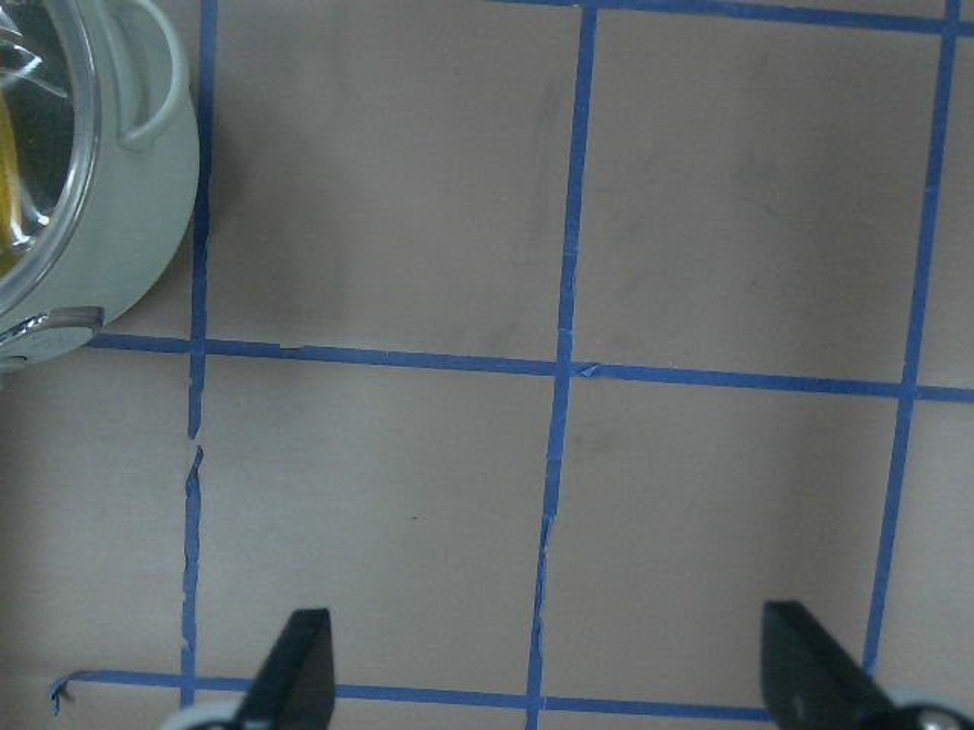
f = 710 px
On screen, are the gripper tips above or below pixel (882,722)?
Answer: above
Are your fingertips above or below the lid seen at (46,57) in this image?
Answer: below
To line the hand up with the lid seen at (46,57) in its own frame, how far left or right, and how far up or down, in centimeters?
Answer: 27.5 centimeters to the left; 21.3 centimeters up
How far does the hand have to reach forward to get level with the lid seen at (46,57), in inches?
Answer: 10.7 inches
